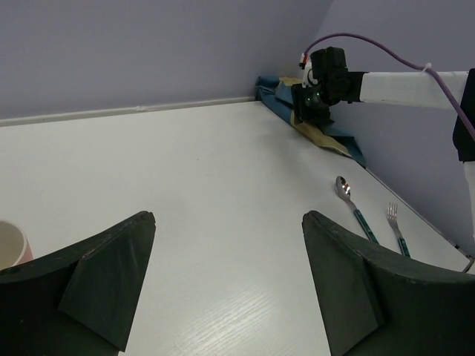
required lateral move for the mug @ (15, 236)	left
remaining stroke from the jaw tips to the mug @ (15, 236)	7.7 cm
